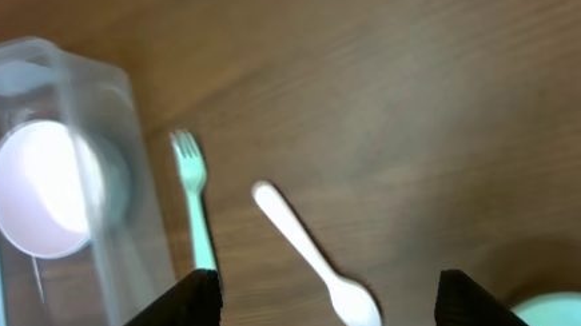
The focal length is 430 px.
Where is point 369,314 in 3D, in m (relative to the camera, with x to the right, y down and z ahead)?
(0.066, 0.125, 0.363)

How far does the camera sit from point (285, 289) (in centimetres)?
39.5

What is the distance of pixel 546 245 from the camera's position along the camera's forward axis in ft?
1.067

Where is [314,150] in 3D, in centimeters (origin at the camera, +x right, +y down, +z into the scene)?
(2.2, -1.2, 37.7)

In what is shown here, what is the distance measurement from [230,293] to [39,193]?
20.8cm

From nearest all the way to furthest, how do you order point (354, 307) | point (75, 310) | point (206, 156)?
point (354, 307) < point (206, 156) < point (75, 310)

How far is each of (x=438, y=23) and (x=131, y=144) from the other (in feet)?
0.985

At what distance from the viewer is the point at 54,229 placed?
0.423 m

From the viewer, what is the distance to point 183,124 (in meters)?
0.415

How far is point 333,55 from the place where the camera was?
366mm

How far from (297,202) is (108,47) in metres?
0.243

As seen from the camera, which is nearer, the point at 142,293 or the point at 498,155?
the point at 498,155

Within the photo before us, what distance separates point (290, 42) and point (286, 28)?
12mm

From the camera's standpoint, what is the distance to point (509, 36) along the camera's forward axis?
12.65 inches

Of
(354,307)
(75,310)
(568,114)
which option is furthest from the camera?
(75,310)

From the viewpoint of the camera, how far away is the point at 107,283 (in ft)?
1.082

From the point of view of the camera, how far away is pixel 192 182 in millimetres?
409

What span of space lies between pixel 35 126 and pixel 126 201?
101 mm

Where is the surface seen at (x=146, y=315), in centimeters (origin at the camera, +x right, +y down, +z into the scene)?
(-2.3, 2.5, 7.4)

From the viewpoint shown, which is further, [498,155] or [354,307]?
[354,307]

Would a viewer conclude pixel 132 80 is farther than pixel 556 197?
Yes

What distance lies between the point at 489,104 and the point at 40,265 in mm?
469

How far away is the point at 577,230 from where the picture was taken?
31.8cm
